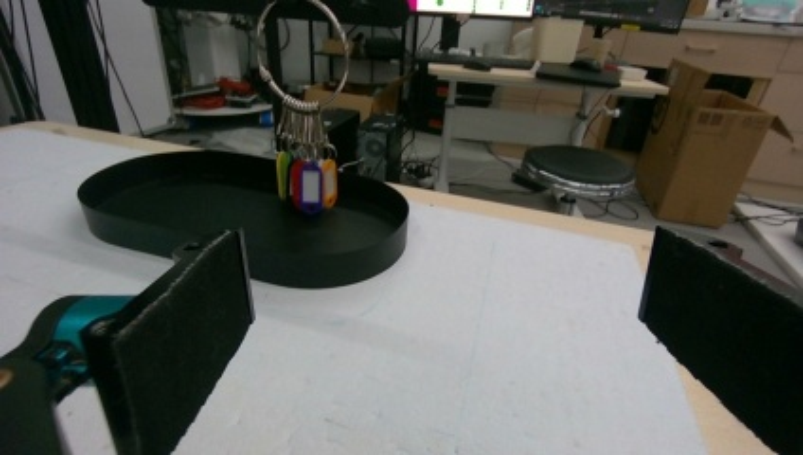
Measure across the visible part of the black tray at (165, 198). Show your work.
Real size ≈ 29.5 cm
Edge pixels: (81, 185), (405, 246)
Size in pixels = √((405 − 81)² + (246 − 185)²) = 330 px
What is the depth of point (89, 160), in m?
0.487
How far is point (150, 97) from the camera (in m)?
2.540
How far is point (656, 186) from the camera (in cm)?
208.1
